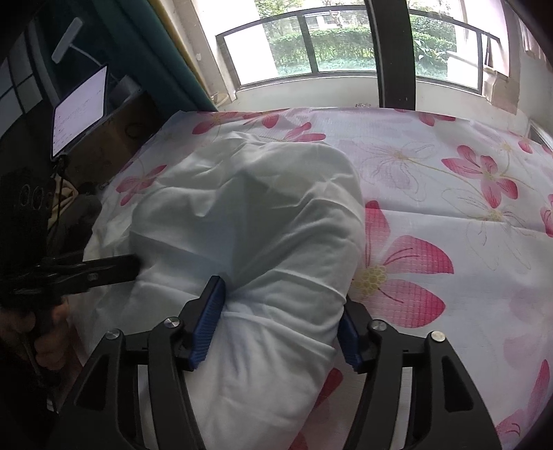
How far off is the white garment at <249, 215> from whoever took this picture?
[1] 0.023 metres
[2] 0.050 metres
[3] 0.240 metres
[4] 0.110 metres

4

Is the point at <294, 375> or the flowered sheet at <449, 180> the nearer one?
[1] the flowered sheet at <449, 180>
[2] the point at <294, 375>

2

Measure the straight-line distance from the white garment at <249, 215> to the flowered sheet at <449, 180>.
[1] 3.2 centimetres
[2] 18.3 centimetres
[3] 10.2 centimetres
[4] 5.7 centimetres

2

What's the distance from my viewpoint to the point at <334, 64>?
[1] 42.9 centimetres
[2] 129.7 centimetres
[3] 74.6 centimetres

2

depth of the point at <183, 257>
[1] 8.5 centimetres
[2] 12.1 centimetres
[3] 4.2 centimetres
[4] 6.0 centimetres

2

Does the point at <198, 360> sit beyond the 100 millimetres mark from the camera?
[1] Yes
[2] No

2

